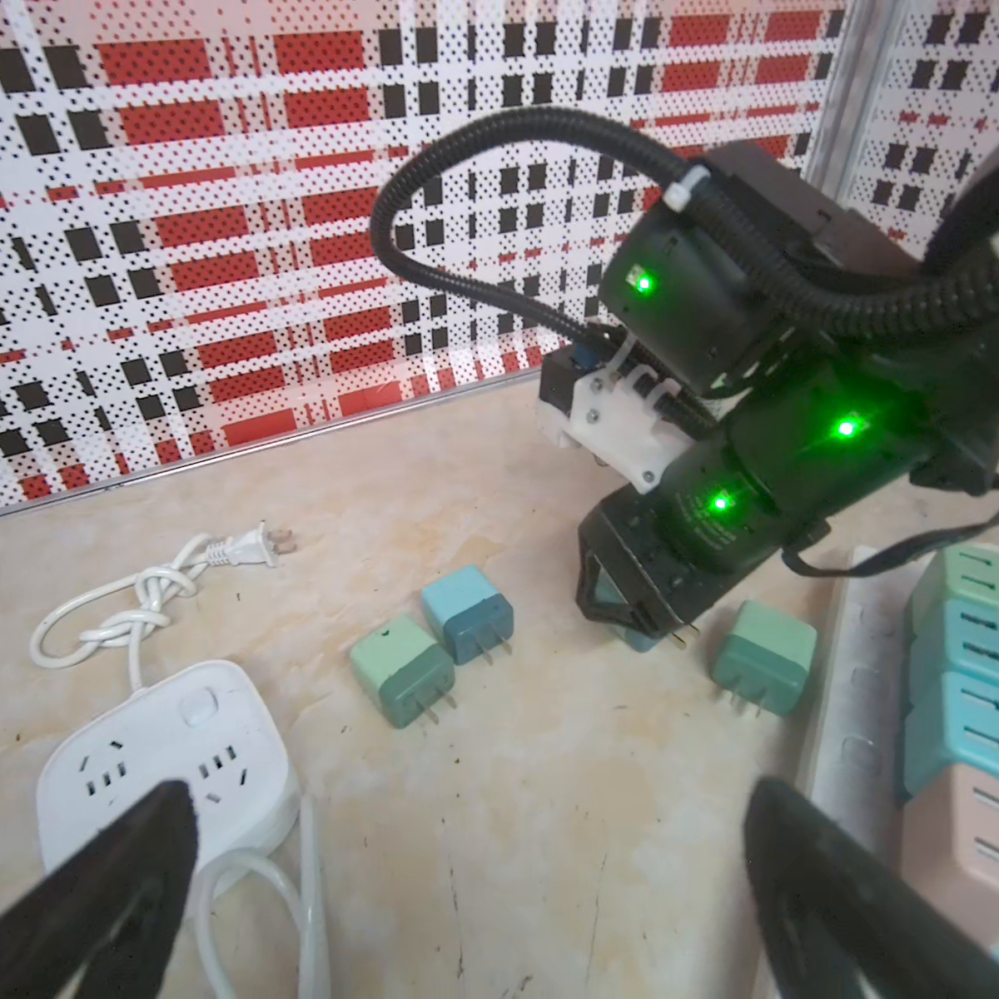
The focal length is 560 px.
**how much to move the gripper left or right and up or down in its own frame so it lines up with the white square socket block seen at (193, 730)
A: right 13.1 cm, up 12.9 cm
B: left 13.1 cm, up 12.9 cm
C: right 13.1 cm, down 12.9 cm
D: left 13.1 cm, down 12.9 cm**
D: left 13.1 cm, down 12.9 cm

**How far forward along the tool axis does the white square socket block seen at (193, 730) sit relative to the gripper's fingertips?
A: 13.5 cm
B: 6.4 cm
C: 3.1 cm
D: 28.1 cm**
A: 13.5 cm

